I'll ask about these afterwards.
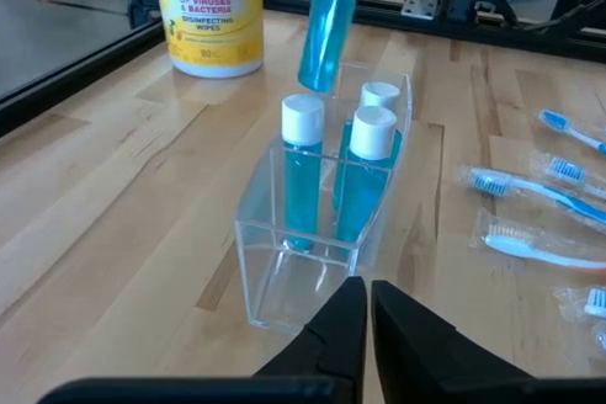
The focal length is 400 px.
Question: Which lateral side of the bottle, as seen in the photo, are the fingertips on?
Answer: right

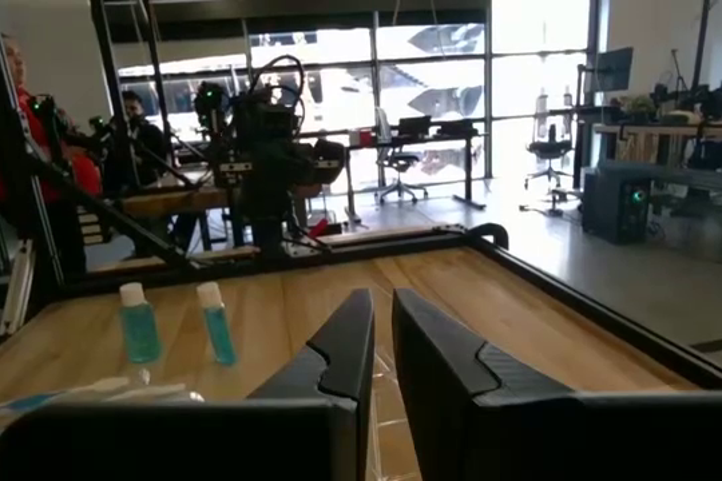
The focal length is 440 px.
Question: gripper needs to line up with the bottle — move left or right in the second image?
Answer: left

